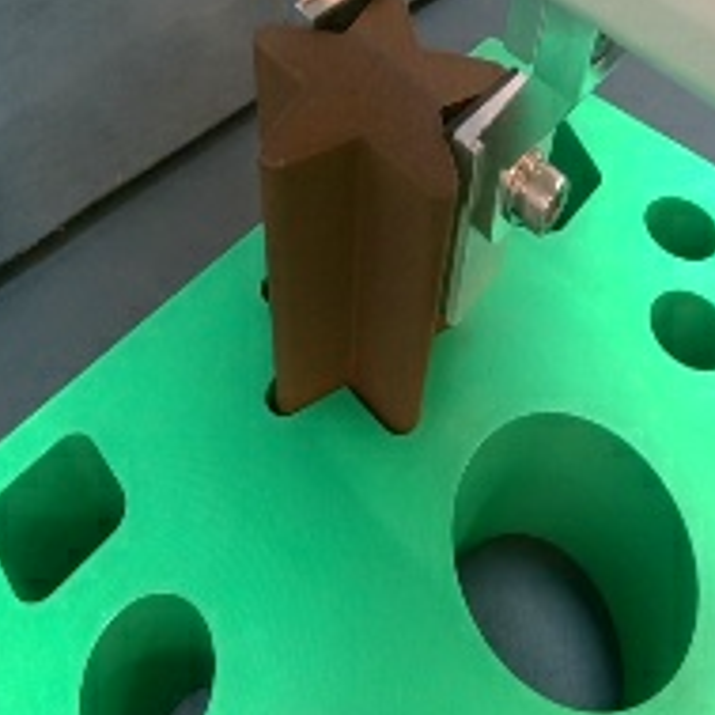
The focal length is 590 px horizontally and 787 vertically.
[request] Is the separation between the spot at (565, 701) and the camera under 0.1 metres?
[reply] No.
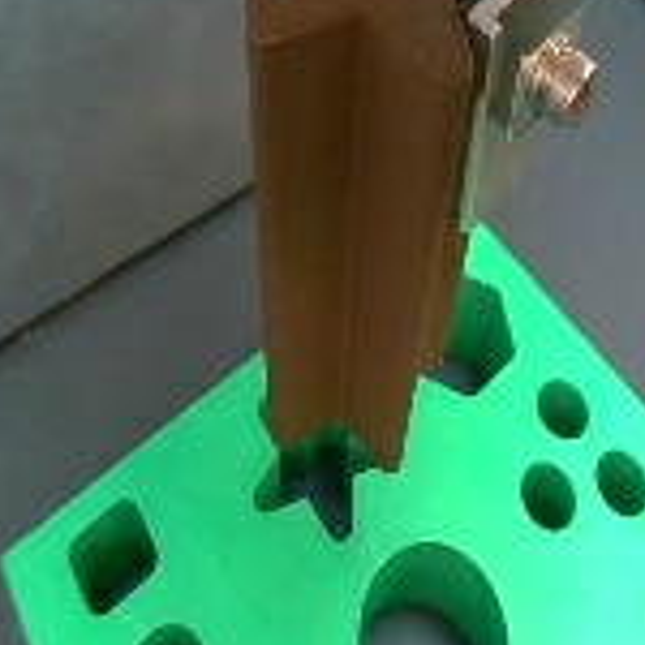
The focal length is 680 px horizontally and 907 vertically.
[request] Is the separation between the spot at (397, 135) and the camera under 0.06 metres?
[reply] No.
